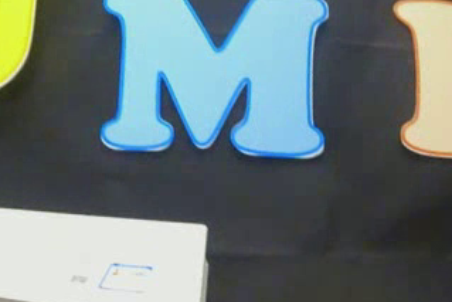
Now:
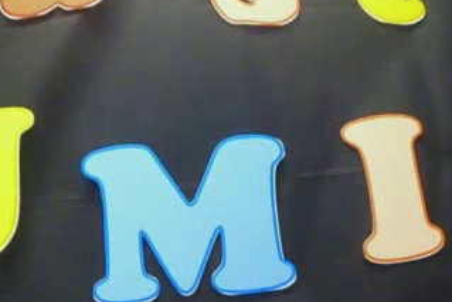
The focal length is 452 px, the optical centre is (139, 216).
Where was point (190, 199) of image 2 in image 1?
[218, 45]
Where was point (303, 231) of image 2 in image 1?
[338, 99]
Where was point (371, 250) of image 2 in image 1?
[410, 136]
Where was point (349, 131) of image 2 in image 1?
[402, 8]
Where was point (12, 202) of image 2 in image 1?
[25, 31]
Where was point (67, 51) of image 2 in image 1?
out of view
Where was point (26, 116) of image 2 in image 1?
out of view
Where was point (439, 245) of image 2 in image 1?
out of view
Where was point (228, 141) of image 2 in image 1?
out of view
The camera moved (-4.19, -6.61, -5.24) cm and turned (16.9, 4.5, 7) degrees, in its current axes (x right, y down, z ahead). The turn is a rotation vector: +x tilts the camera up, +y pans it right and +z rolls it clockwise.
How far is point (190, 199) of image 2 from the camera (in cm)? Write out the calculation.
Match in image 1: (218, 45)
Lens distortion: too large to triangulate
Depth by eye ≈ 75.5 cm
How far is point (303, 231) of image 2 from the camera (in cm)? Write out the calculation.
Match in image 1: (338, 99)
Lens distortion: too large to triangulate
Depth by eye ≈ 73.6 cm
